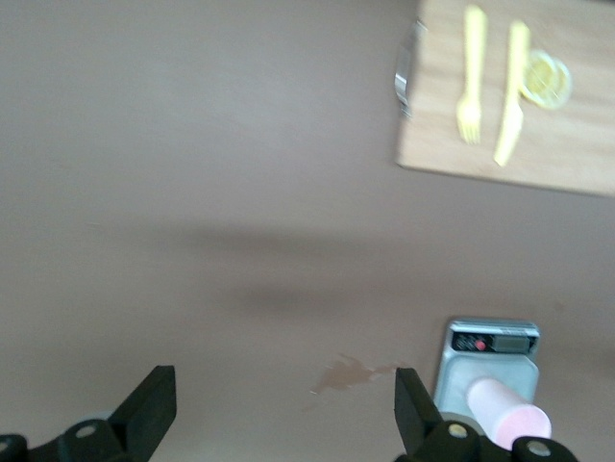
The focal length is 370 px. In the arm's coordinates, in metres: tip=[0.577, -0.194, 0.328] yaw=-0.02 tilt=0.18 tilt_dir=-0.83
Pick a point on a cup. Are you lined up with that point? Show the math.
Cup: pixel (509, 415)
Spot straight below the gripper: (270, 229)
Gap right in the picture ≈ 0.279 m
Gap up in the picture ≈ -0.222 m
Picture right, in the arm's axes = (cos(yaw), sin(yaw)) = (cos(-0.02), sin(-0.02)) = (1.000, -0.020)
Picture up, in the arm's axes = (-sin(yaw), cos(yaw)) = (0.020, 1.000)
Move = gap right * picture right + gap up * picture up = 0.279 * (1.000, -0.020) + (-0.222) * (0.020, 1.000) = (0.275, -0.228) m
New position = tip + move = (0.577, -0.194) + (0.275, -0.228) = (0.852, -0.422) m
Length of the move = sqrt(0.275^2 + (-0.228)^2) = 0.357 m
Lined up (within 0.02 m)? 0.357 >= 0.02, so no
